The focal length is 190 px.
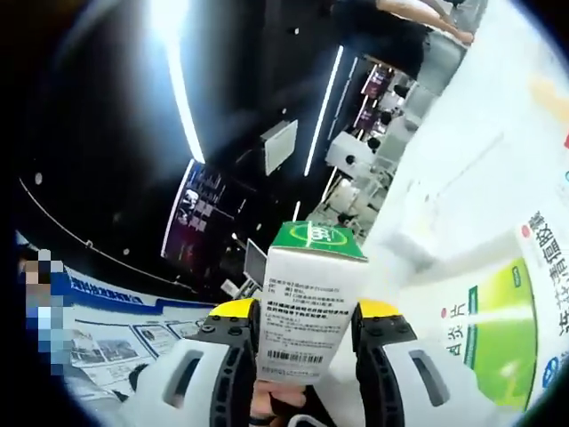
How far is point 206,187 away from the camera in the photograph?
0.774 metres

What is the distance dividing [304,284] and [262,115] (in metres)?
3.233

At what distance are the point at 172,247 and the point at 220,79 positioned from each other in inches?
82.76

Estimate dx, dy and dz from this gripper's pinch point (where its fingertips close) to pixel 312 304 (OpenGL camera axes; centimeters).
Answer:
(-0.5, 1.2, 4.2)

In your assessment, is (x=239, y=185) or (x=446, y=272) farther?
(x=239, y=185)

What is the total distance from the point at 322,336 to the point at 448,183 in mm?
333

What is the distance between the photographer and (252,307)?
9.5 centimetres

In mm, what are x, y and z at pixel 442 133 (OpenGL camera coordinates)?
(424, 247, -402)

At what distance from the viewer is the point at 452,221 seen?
198 mm

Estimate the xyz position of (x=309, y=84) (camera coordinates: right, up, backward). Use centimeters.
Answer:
(18.9, 256.9, -301.7)

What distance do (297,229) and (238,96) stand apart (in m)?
2.783

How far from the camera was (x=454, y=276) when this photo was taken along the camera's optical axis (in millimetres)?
141

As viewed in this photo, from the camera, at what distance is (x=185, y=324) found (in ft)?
6.896

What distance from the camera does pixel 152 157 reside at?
160.4cm

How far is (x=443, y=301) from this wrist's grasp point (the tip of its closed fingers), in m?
0.139

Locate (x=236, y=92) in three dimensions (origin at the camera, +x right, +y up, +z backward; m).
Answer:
(-0.871, 1.705, -2.079)

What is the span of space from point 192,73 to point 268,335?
7.872ft

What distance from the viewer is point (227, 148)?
2.616 meters

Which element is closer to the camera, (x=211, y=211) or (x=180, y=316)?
(x=211, y=211)

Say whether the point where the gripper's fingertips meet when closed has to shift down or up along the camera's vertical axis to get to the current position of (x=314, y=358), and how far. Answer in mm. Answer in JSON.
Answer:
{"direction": "down", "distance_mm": 31}

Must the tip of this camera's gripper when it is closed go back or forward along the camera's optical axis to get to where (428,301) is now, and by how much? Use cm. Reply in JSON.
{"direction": "forward", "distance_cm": 3.2}

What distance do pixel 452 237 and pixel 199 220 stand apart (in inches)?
36.47

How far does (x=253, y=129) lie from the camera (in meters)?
2.812

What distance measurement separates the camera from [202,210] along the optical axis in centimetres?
80.2

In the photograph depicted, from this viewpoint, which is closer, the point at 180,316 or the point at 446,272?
the point at 446,272

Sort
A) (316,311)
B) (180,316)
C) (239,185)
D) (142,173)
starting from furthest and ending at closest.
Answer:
(180,316)
(142,173)
(239,185)
(316,311)

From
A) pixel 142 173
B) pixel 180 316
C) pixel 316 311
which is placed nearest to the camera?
pixel 316 311
